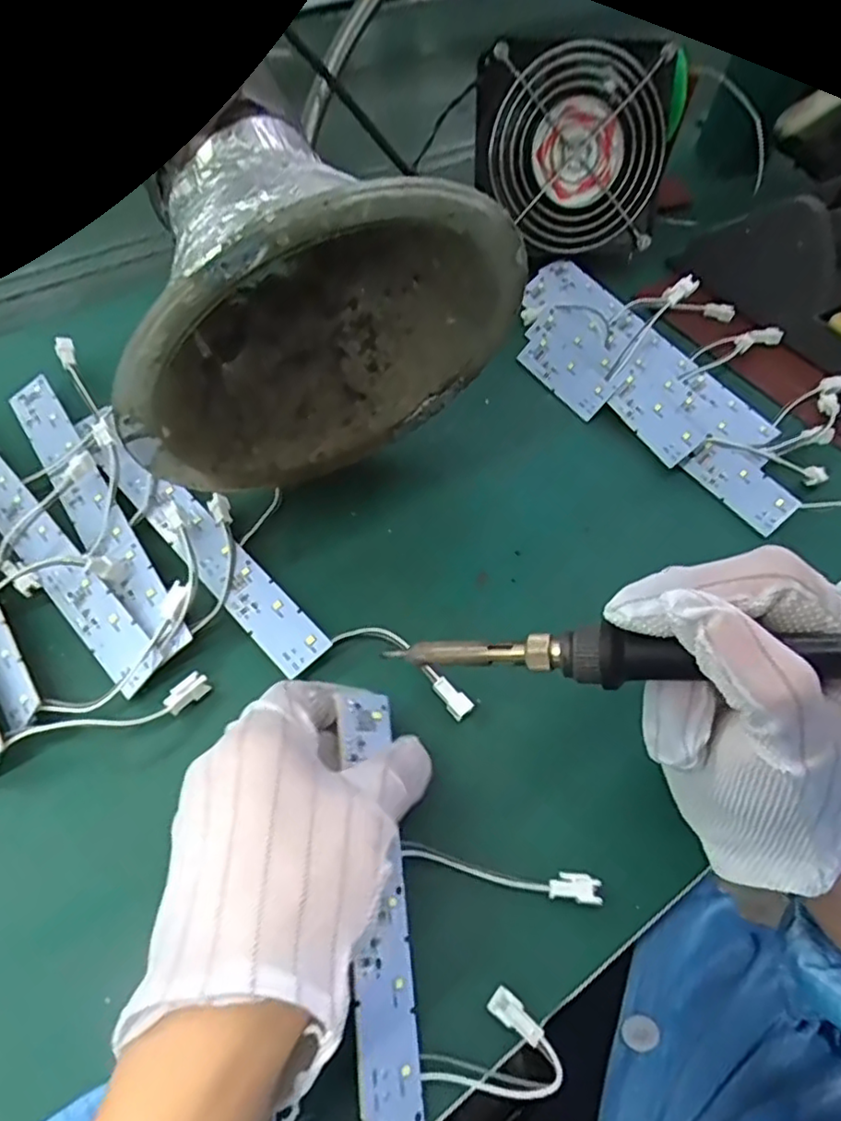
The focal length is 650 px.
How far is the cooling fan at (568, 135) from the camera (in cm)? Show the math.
Edges: (580, 39), (580, 257)
Real size ≈ 14.6 cm
Size in the image = 257 - 39 = 218 px
Distance = focal length * real size / size in the image = 650 * 14.6 / 218 = 43.5 cm
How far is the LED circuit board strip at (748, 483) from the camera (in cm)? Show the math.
Edges: (701, 446), (788, 520)
Real size ≈ 6.2 cm
Size in the image = sqrt((788 - 701)^2 + (520 - 446)^2) = 114 px
Distance = focal length * real size / size in the image = 650 * 6.2 / 114 = 35.4 cm
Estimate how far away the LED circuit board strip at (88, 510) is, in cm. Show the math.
Edges: (32, 381), (168, 660)
Real size ≈ 15.5 cm
Size in the image = sqrt((168 - 32)^2 + (660 - 381)^2) = 310 px
Distance = focal length * real size / size in the image = 650 * 15.5 / 310 = 32.5 cm
